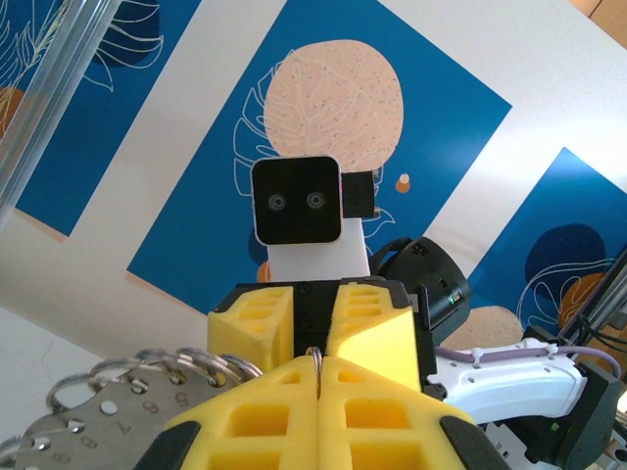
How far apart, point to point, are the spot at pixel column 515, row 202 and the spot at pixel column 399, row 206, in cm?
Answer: Roughly 22.0 cm.
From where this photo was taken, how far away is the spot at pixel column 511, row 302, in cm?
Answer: Roughly 74.9 cm.
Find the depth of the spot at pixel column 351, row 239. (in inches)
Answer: That's 7.8 in.
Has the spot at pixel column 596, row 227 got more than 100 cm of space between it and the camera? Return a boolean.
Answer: false
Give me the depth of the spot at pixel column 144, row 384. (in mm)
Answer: It's roughly 105 mm from the lens.
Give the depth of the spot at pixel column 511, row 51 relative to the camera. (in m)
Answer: It's 0.655 m away.
